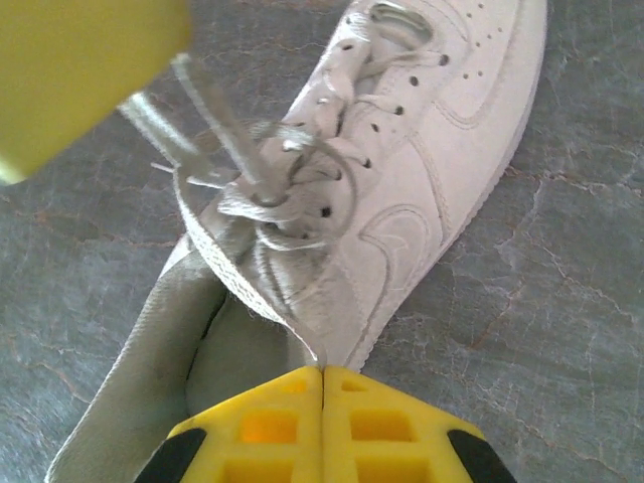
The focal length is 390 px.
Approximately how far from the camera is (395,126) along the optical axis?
0.14 metres

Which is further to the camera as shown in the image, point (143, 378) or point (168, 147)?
point (143, 378)

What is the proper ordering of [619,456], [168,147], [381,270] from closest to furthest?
[168,147], [381,270], [619,456]

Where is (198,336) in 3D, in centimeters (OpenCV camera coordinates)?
(-5.2, 4.1, 16.2)

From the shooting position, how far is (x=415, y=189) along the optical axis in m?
0.15

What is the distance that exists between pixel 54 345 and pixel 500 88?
316 millimetres

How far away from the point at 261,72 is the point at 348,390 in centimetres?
21.6

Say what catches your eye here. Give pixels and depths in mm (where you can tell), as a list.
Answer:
- eyelets (326,212): 124 mm
- lace strand (236,282)

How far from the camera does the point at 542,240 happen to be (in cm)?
19.0

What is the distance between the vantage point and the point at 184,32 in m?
0.06

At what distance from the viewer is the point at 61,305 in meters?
0.27

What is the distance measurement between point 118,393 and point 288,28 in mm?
216

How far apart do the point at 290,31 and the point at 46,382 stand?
288mm

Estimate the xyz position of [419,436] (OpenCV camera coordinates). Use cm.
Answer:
(1.5, 3.2, 6.4)

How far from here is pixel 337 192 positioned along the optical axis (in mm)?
127

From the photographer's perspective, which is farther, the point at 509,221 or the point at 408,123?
the point at 509,221

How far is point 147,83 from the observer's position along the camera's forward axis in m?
0.06

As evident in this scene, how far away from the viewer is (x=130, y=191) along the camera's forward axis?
0.27 metres
